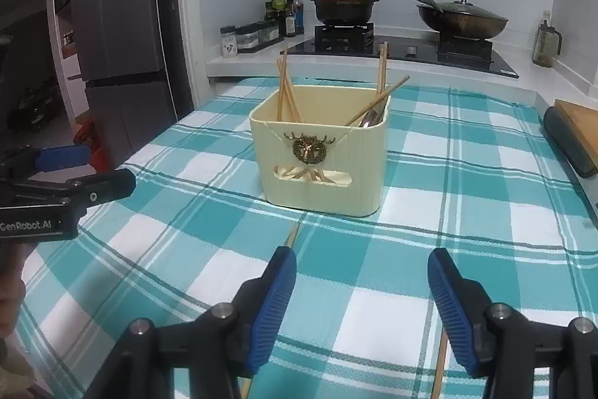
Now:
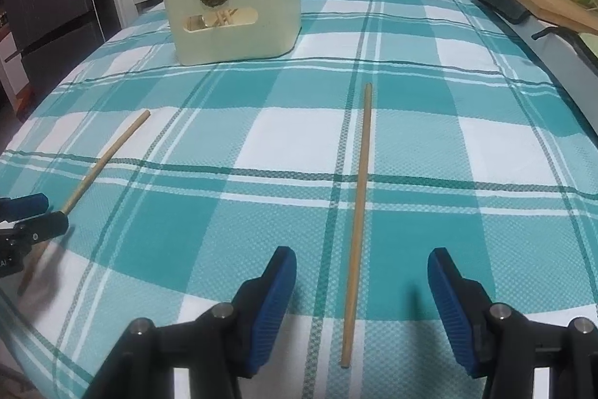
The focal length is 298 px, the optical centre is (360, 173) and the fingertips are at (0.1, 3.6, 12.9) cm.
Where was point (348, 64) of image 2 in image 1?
[432, 239]
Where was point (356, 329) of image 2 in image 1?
out of view
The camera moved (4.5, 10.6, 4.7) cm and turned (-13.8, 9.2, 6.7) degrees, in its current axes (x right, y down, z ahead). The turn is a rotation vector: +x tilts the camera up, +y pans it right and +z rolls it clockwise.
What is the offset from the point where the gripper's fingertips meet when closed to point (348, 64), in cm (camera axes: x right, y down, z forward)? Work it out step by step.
Same point in image 1: (432, 239)
Lens distortion: too large to triangulate
Estimated depth ≈ 31.0 cm
Right of the camera ≈ -1.3 cm
Down from the camera ≈ -11.9 cm
Offset = (right, down, depth) - fingertips = (-1.3, -11.9, 31.0) - (0.1, 3.6, 12.9) = (-1.4, -15.5, 18.1) cm
Would the fingertips close on that exact spot? no
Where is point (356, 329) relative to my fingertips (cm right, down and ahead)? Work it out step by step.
Same point in image 1: out of view, so can't triangulate
Estimated depth ≈ 13.5 cm
Right of the camera ≈ -0.2 cm
Down from the camera ≈ 7.9 cm
Offset = (right, down, depth) - fingertips = (-0.2, 7.9, 13.5) - (0.1, 3.6, 12.9) = (-0.3, 4.3, 0.6) cm
Would the fingertips close on that exact spot? no
